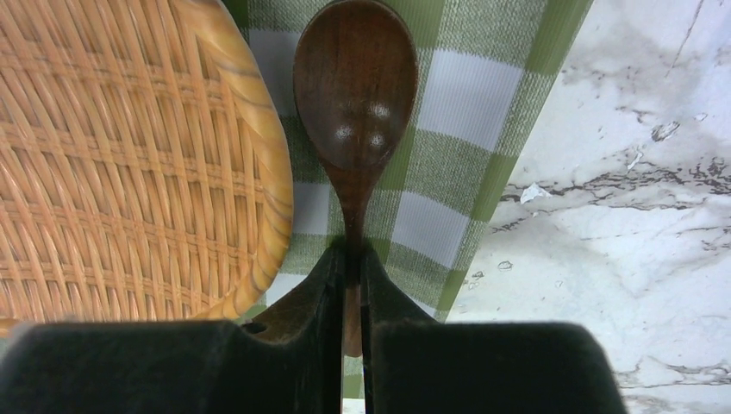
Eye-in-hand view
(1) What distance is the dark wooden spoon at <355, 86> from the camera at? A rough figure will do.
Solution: roughly 4 in
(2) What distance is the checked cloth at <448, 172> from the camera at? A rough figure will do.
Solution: roughly 5 in
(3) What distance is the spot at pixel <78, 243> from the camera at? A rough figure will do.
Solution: roughly 5 in
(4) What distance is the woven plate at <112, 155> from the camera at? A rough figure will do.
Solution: roughly 4 in
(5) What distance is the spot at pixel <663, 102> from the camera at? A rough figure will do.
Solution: roughly 4 in
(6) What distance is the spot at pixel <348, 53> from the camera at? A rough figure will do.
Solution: roughly 4 in
